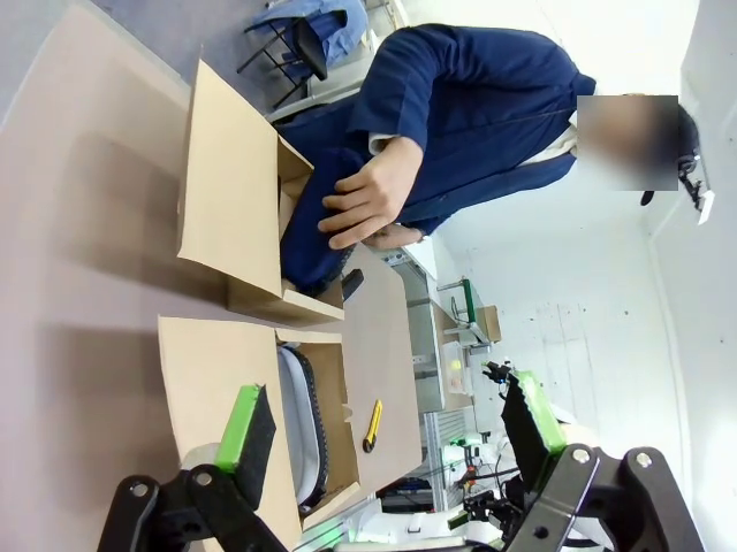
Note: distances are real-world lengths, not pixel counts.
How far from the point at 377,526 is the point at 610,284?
3164mm

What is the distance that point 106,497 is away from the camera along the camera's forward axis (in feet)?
0.94

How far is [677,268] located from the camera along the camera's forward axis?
2.81 metres

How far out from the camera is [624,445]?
111.59 inches

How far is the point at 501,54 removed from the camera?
0.62 metres

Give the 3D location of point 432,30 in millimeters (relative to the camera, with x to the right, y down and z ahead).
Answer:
(102, -402, 579)

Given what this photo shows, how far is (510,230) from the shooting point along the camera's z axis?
3677 mm

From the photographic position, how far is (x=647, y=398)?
2.87 metres

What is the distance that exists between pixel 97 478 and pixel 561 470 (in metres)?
0.37

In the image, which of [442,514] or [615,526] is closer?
[615,526]

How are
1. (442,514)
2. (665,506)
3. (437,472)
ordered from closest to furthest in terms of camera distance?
(665,506), (442,514), (437,472)

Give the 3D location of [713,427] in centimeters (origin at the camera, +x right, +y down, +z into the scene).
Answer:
(264.2, 111.5, 227.3)

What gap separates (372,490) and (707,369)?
10.034ft

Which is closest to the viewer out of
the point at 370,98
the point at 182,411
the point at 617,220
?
the point at 182,411

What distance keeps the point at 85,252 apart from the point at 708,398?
3.67m

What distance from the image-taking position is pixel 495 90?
2.259 ft

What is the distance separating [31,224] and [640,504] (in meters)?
0.42

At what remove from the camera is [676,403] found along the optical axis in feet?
9.00

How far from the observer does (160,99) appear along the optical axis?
44.6 cm

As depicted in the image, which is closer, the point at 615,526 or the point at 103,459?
the point at 615,526

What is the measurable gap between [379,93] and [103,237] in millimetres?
389

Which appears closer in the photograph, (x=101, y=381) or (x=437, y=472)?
(x=101, y=381)

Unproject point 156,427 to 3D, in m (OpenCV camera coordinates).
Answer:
(-0.215, 0.147, 0.368)
